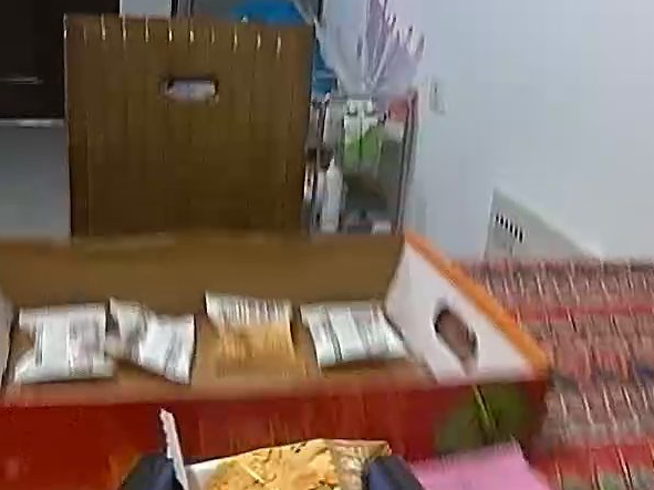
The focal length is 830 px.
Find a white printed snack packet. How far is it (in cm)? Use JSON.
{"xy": [345, 331], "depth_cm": 59.6}
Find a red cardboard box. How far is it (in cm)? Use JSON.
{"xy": [468, 386], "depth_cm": 42.3}
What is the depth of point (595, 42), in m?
1.319
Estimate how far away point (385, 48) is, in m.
2.371
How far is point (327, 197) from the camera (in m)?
2.245
